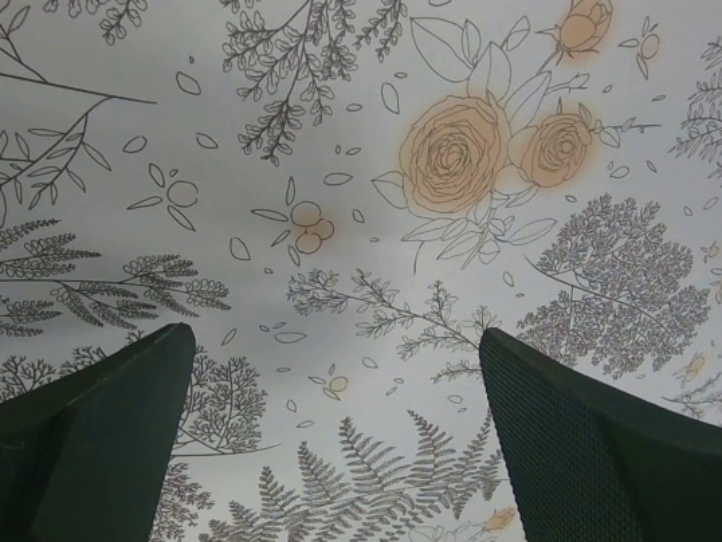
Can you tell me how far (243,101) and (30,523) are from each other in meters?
0.10

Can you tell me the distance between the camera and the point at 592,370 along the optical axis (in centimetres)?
25.7

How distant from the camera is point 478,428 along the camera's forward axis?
24.6 centimetres

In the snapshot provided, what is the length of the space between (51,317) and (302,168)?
0.08 meters

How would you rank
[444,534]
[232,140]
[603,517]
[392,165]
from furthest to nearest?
[444,534]
[392,165]
[232,140]
[603,517]

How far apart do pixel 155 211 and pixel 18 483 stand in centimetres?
8.8

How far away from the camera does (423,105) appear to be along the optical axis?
157 mm

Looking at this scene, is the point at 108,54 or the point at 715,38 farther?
the point at 715,38

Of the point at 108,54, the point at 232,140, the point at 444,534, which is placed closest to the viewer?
the point at 108,54

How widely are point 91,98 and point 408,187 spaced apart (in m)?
0.09

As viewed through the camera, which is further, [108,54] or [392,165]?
[392,165]

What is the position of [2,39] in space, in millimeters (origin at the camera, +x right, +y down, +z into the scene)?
(-79, -51, 112)

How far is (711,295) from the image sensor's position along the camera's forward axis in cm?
26.4

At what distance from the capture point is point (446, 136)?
165 millimetres

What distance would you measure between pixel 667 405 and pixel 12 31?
1.114 ft

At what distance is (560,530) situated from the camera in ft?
0.32

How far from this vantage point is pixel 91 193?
134 mm

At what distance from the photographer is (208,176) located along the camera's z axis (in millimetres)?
143

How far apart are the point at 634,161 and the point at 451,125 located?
83 mm

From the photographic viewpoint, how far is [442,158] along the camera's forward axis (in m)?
0.17

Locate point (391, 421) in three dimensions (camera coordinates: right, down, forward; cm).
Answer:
(1.2, 6.3, 22.1)

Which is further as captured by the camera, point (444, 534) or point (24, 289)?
point (444, 534)

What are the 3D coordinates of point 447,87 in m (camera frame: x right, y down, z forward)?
(0.026, -0.054, 0.158)
